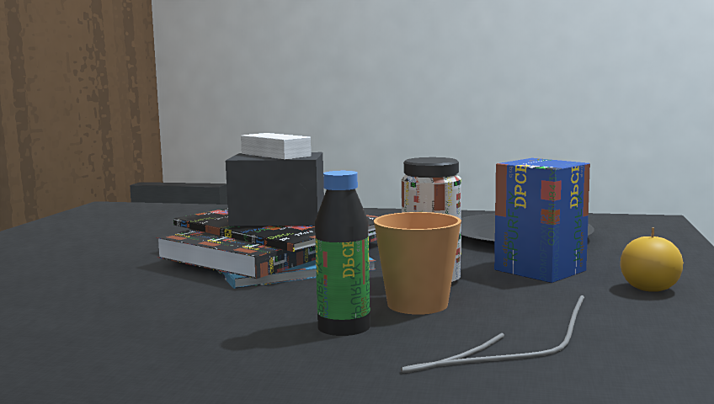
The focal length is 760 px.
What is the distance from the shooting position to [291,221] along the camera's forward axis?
0.913 meters

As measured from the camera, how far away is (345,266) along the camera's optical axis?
0.658 metres

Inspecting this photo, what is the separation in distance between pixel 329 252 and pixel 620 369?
254 millimetres

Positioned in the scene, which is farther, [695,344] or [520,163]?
[520,163]

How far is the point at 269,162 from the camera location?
0.902 metres

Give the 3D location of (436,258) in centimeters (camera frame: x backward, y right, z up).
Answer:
(-70.8, 7.4, -5.3)

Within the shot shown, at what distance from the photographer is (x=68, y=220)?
121.4 cm

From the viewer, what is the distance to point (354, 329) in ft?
2.198

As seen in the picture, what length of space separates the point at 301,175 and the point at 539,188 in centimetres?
27.7

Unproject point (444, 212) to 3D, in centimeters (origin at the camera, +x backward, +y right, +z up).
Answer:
(-79.0, 9.1, -1.1)

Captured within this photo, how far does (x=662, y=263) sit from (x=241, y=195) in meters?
0.475

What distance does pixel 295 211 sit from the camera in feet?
2.987

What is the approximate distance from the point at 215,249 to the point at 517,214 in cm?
34.0

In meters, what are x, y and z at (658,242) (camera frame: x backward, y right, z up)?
(-0.763, 0.304, -0.041)

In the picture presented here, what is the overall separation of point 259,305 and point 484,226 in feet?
1.401

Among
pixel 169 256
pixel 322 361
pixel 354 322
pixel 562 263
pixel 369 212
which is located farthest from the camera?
pixel 369 212

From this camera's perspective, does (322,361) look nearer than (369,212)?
Yes

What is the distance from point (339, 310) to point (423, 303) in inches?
3.74

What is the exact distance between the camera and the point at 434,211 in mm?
788

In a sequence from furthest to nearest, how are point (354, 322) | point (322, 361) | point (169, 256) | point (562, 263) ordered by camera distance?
point (169, 256) → point (562, 263) → point (354, 322) → point (322, 361)

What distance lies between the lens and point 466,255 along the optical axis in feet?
3.091

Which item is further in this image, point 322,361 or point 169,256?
point 169,256

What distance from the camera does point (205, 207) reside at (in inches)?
51.28
